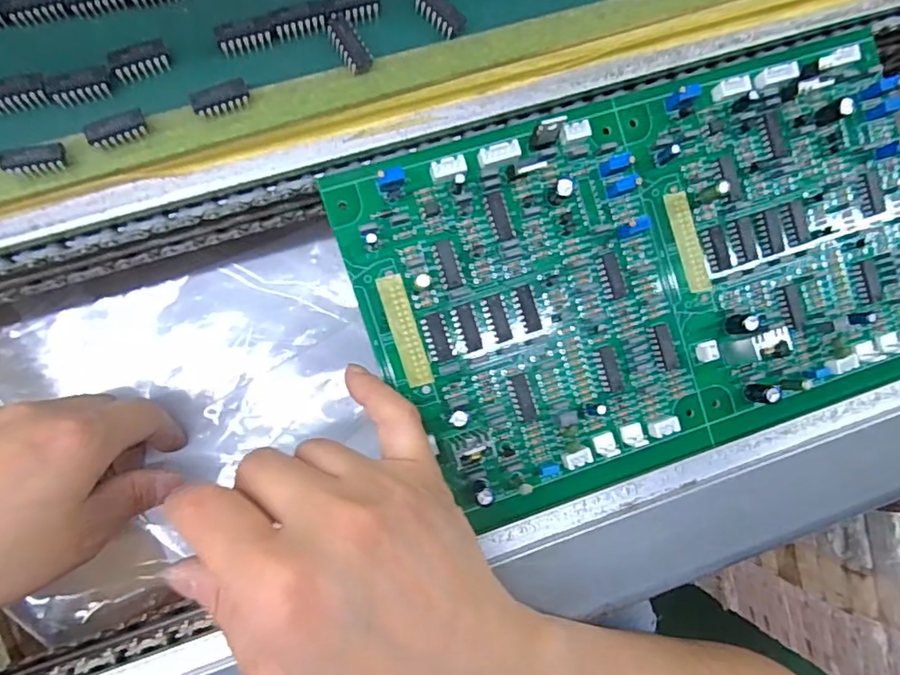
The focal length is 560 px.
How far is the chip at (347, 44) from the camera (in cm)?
19.5
